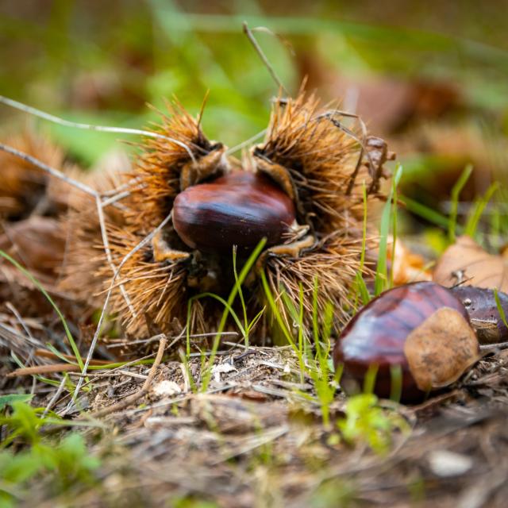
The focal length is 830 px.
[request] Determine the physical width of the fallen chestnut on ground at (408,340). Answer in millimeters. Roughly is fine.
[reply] 30
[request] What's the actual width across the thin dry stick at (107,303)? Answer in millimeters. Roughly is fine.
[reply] 1
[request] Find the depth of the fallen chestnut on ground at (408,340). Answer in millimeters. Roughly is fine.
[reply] 174
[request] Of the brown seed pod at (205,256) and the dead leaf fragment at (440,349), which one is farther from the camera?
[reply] brown seed pod
